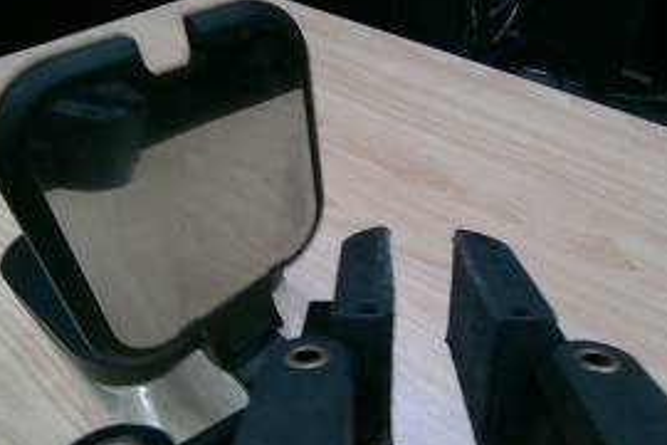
Input: I'm wondering whether the lid is less wide than 46 mm.
1) No 2) Yes
Output: 1)
Input: what is distance of the lid to the camera
1) 174 mm 2) 121 mm 3) 84 mm
Output: 2)
